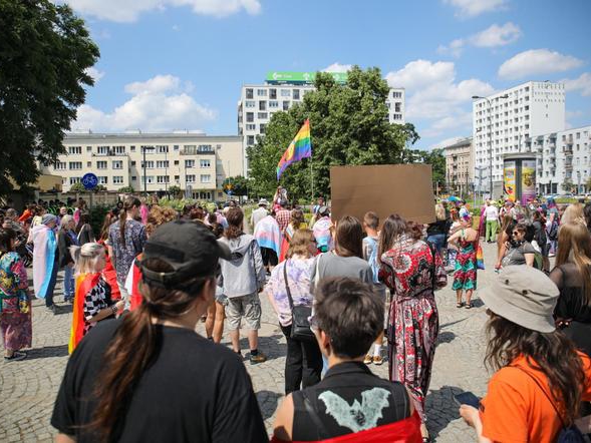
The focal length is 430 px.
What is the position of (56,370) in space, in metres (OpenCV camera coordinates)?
(-3.16, 1.97, 5.66)

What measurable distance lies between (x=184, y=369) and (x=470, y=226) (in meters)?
9.39

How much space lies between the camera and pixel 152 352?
141 centimetres

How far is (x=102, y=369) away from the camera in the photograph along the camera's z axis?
1.43 metres

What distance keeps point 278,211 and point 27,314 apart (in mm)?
6757

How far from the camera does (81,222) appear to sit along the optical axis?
34.4 ft

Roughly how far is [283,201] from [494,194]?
2083 inches

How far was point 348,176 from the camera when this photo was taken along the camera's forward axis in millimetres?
7296

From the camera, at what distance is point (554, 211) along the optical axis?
47.6 feet

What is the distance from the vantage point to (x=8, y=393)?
4985mm

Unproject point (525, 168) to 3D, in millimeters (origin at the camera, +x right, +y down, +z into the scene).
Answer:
(15612, -3584, 29520)

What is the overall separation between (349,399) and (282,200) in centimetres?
1116

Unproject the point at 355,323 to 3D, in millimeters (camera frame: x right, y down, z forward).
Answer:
(253, 428, 1816)

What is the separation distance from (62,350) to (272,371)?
11.1 ft

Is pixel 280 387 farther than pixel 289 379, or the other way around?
pixel 280 387

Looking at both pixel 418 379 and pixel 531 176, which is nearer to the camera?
pixel 418 379

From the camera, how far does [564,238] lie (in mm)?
3705

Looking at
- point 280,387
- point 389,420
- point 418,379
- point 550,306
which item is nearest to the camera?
point 389,420

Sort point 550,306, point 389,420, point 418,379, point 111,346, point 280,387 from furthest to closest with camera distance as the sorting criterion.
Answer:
point 280,387 → point 418,379 → point 550,306 → point 389,420 → point 111,346

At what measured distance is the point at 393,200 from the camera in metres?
7.25

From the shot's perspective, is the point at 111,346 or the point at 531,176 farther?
the point at 531,176

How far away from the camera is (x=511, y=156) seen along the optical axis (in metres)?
30.1

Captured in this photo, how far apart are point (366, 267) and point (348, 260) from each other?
18 cm
